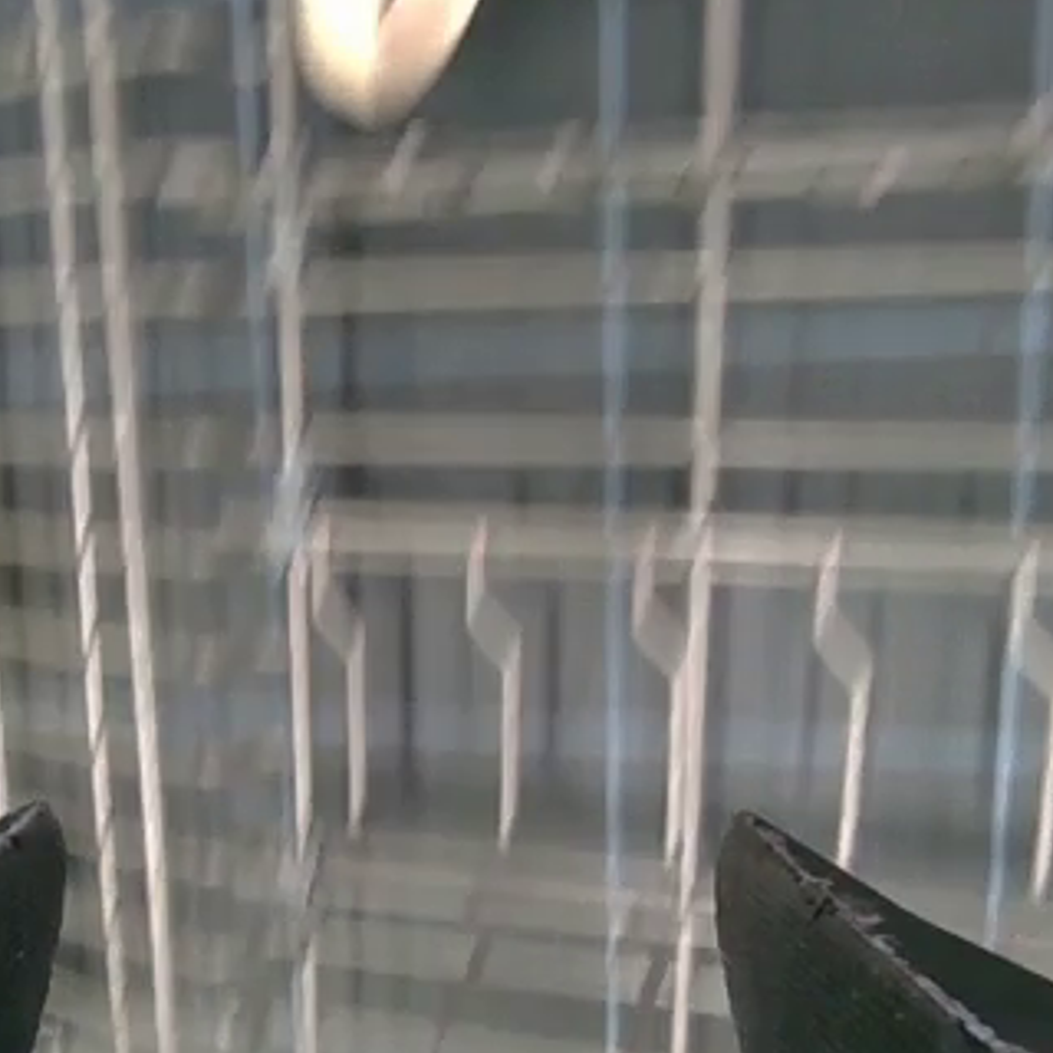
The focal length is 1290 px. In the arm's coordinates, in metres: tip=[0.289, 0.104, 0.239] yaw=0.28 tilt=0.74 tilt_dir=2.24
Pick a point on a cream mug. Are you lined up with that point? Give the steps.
Cream mug: at (380, 44)
Where the gripper would land if lowered straight down: (664, 582)
Offset right in the picture: about -0.044 m
Offset up in the picture: about 0.117 m
Picture right, in the arm's axes = (cos(yaw), sin(yaw)) = (cos(0.28), sin(0.28)) = (0.961, 0.276)
Picture up, in the arm's axes = (-sin(yaw), cos(yaw)) = (-0.276, 0.961)
Move = offset right * picture right + offset up * picture up = -0.044 * (0.961, 0.276) + 0.117 * (-0.276, 0.961) = (-0.075, 0.100) m
New position = tip + move = (0.289, 0.104) + (-0.075, 0.100) = (0.214, 0.204) m
Length of the move = sqrt((-0.075)^2 + 0.100^2) = 0.125 m
Lined up (within 0.02 m)? 0.125 >= 0.02, so no
